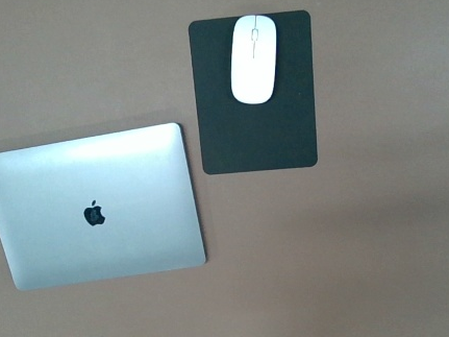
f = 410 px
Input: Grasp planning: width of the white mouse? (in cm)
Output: 5.7 centimeters
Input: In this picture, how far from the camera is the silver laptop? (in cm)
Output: 59.3 centimeters
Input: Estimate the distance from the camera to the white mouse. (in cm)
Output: 51.9 centimeters
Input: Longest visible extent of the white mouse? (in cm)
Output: 11.1 centimeters
